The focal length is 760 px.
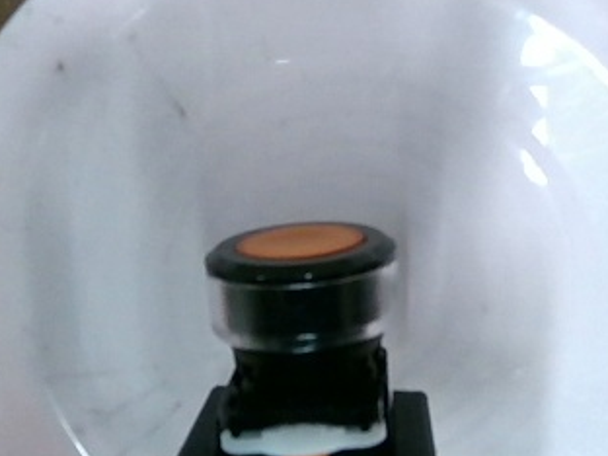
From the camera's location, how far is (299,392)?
136 mm

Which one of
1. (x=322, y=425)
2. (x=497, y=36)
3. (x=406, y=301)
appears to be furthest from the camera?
(x=406, y=301)

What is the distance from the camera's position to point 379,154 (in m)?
0.167

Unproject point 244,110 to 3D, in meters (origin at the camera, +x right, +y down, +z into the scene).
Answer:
(-0.013, -0.026, 0.168)

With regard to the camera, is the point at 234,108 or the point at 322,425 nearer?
the point at 322,425

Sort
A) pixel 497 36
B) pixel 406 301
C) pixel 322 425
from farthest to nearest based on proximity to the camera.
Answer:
pixel 406 301, pixel 497 36, pixel 322 425

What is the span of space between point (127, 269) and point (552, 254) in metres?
0.098

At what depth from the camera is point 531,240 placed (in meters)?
0.166

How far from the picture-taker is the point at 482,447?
0.180m

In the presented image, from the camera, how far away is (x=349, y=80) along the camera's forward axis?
163 mm

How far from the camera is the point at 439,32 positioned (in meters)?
0.156

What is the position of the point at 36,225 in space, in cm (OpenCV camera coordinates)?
(-6.1, -0.1, 17.8)

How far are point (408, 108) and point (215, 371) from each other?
7.8cm

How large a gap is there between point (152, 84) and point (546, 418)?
0.387ft

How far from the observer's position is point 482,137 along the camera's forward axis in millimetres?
162

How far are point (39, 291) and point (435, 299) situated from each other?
9.2 centimetres

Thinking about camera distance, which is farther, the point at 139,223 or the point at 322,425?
the point at 139,223

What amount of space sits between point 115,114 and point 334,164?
0.050 m

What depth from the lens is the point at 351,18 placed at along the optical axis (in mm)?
158

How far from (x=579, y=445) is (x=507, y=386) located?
22 millimetres

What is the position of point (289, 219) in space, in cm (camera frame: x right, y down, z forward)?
(-0.3, -0.2, 17.3)

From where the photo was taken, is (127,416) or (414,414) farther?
(127,416)

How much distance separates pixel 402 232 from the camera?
0.559 feet
